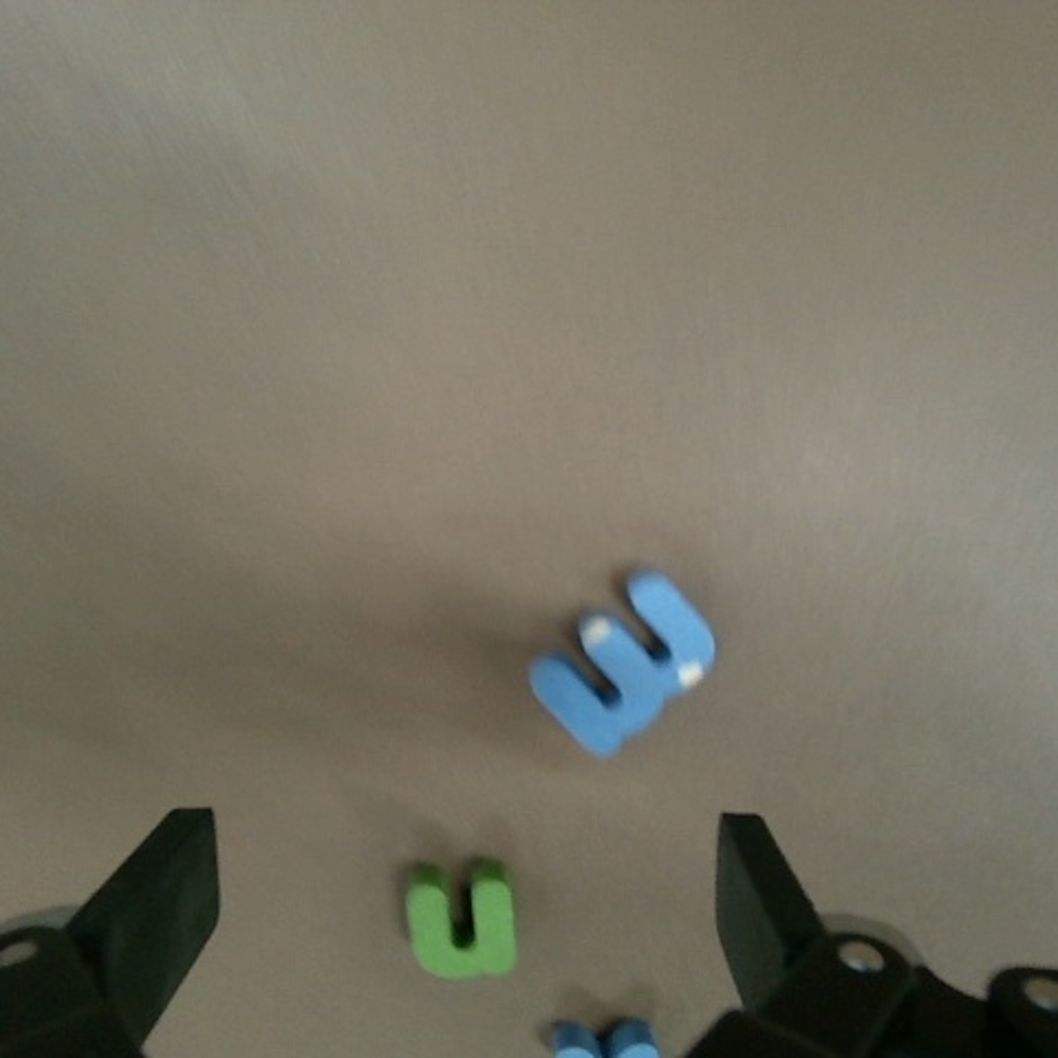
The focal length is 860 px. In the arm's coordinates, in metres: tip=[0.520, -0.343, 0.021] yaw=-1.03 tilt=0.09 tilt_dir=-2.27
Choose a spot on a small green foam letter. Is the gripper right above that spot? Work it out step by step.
Small green foam letter: at (457, 946)
Going straight down, the gripper lands at: (470, 795)
Gap right in the image ~ -0.004 m
Gap up in the image ~ -0.035 m
Image right, in the arm's axes = (cos(yaw), sin(yaw)) = (cos(-1.03), sin(-1.03)) = (0.515, -0.857)
Image up, in the arm's axes = (-sin(yaw), cos(yaw)) = (0.857, 0.515)
Move = gap right * image right + gap up * image up = -0.004 * (0.515, -0.857) + (-0.035) * (0.857, 0.515) = (-0.032, -0.015) m
Goal = tip + move = (0.520, -0.343) + (-0.032, -0.015) = (0.488, -0.358) m
Distance to move = sqrt((-0.032)**2 + (-0.015)**2) = 0.035 m
Lined up (within 0.02 m)? 0.035 >= 0.02, so no
